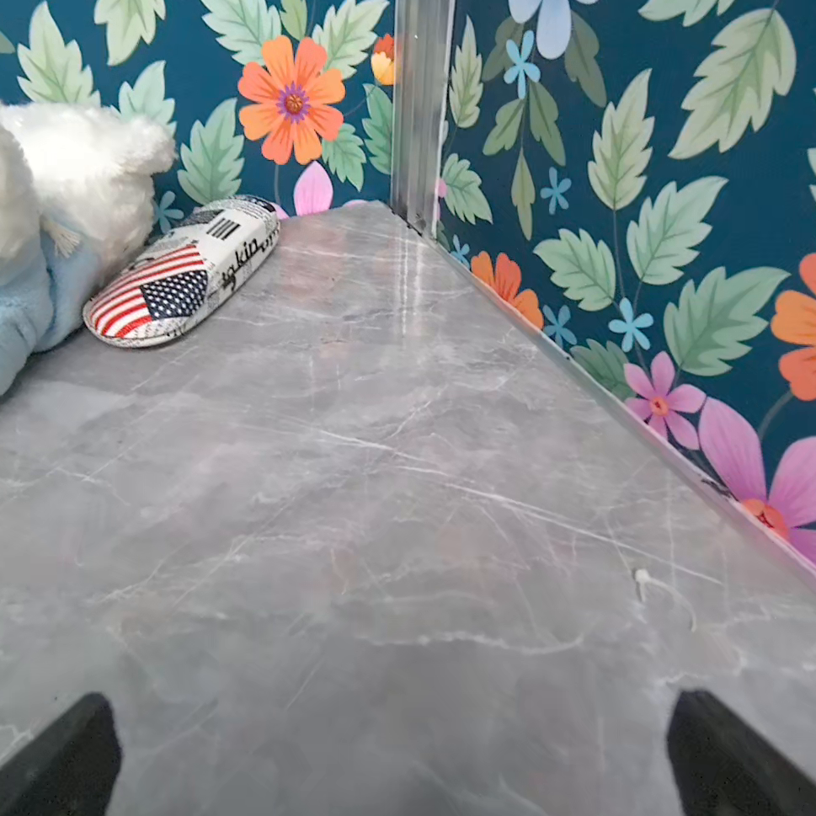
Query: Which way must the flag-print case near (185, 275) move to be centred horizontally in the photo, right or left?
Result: right
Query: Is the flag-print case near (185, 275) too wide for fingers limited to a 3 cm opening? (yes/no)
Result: yes
